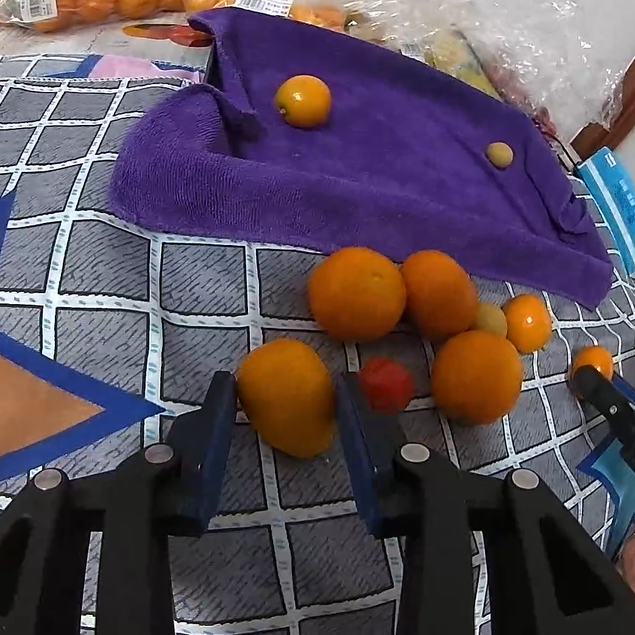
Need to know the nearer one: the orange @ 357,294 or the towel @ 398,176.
The orange.
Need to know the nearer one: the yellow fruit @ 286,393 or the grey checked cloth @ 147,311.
The yellow fruit.
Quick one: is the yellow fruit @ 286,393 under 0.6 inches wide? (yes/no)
No.
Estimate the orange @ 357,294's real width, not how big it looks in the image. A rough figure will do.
~0.04 metres.
